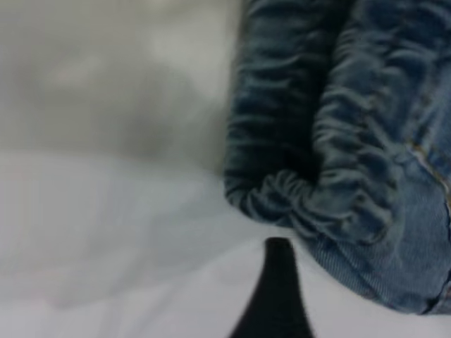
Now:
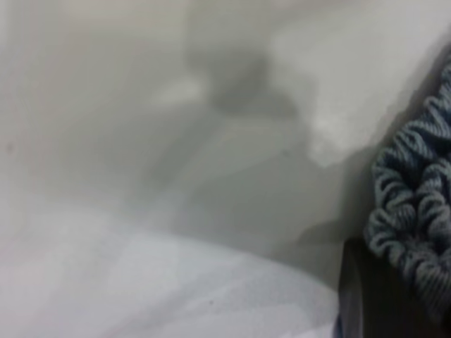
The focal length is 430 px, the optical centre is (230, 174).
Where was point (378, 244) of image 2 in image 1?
moved
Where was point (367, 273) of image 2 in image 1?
on the gripper
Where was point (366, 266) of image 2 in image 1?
on the gripper
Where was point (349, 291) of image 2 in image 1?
on the gripper
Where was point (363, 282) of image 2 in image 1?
on the gripper
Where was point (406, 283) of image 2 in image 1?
on the gripper
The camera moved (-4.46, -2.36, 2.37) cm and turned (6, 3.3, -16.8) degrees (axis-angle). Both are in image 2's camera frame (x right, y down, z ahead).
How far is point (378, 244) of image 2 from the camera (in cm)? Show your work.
In image 1: it moved, so can't triangulate
Estimated depth ≈ 11.7 cm
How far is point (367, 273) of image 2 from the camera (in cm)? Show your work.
In image 1: it moves with the camera, so can't triangulate
Estimated depth ≈ 10.6 cm
